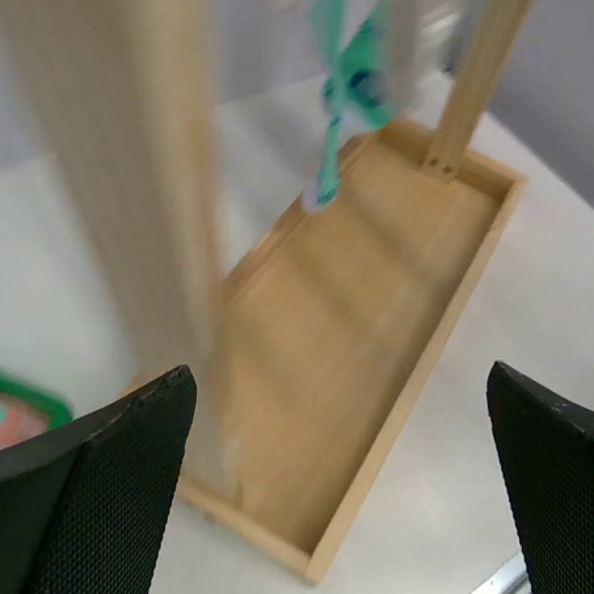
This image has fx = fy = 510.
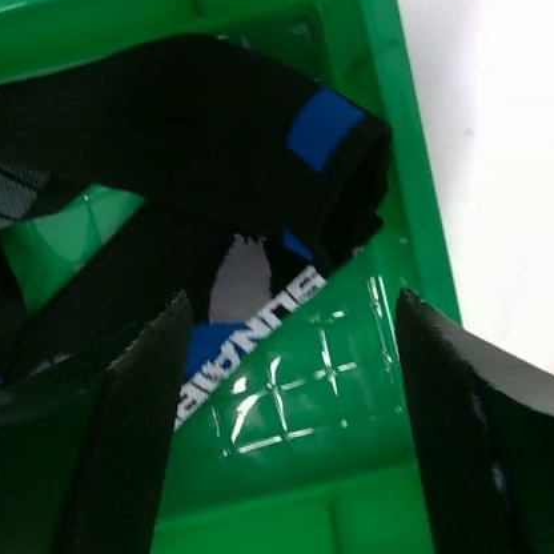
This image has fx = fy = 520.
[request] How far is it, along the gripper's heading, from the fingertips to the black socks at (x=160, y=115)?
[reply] 2.8 inches
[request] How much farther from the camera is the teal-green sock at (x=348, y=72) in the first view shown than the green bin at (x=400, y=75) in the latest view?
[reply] 13.2 inches
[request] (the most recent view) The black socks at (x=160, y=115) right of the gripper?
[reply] no
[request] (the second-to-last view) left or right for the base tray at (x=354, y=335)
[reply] right
